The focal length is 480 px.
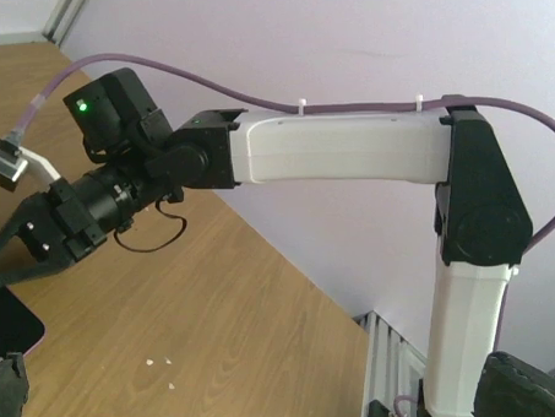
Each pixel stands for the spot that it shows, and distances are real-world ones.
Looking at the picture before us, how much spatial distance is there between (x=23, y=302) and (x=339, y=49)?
0.540m

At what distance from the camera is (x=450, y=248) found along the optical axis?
0.399m

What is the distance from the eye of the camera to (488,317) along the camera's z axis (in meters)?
0.435

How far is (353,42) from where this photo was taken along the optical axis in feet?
2.317

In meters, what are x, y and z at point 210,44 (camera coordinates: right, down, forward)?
(-0.106, -0.256, 0.749)

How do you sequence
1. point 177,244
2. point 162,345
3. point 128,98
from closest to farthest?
point 128,98 < point 162,345 < point 177,244

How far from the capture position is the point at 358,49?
0.708 meters

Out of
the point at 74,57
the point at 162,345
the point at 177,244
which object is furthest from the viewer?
the point at 74,57

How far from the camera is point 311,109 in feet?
1.400

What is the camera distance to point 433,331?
1.535 feet

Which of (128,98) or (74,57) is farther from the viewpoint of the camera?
(74,57)

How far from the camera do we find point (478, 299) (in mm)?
427

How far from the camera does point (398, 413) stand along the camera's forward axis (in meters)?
0.683

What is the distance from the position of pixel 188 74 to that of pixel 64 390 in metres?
0.470

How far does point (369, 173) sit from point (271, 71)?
39.4cm

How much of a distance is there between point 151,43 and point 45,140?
0.910 ft

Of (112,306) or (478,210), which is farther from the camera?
(112,306)

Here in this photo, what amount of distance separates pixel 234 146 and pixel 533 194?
525 mm

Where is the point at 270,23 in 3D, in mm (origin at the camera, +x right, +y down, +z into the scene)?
(-12, -276, 720)

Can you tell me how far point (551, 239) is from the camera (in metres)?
0.753

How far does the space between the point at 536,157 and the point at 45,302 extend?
667 mm

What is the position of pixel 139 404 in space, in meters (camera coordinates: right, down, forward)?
(-0.125, 0.176, 0.423)
